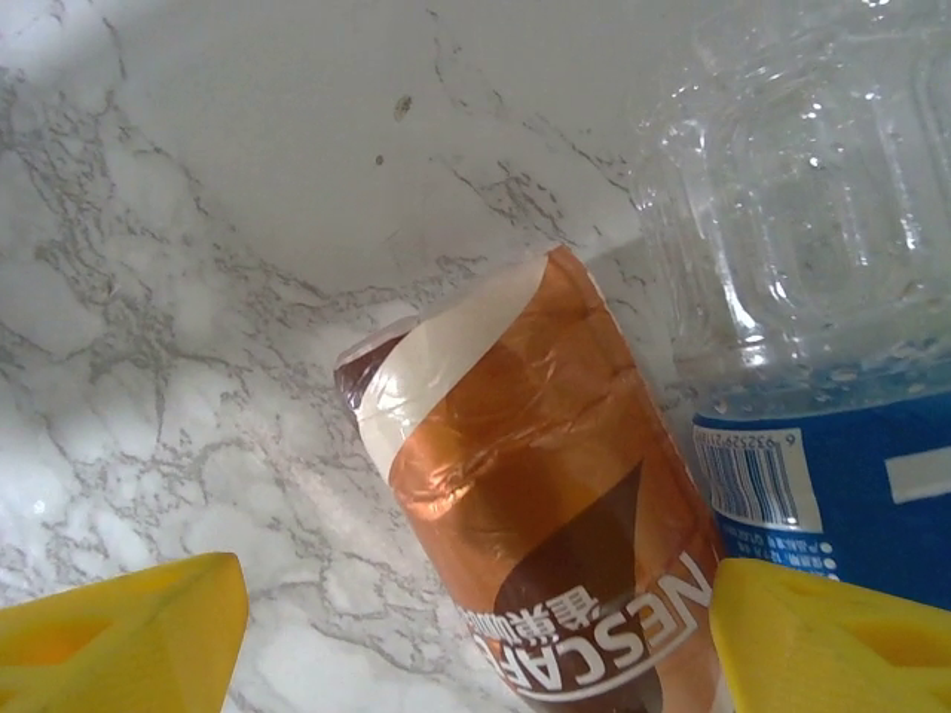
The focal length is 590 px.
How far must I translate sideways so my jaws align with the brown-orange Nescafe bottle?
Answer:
Right: 1.1 cm.
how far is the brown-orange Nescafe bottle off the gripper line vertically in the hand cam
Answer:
Up: 0.7 cm.
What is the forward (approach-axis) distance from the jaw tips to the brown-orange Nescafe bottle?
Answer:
About 1.0 cm.
